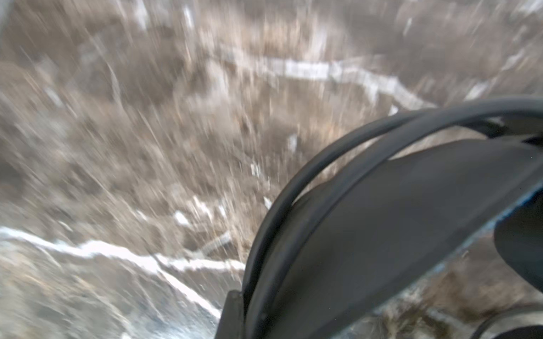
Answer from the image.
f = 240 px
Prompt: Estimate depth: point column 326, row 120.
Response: roughly 19.7 centimeters

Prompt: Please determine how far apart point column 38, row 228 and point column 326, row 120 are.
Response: roughly 24.5 centimeters

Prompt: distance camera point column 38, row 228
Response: roughly 17.2 centimeters

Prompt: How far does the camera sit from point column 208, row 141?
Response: roughly 19.0 centimeters

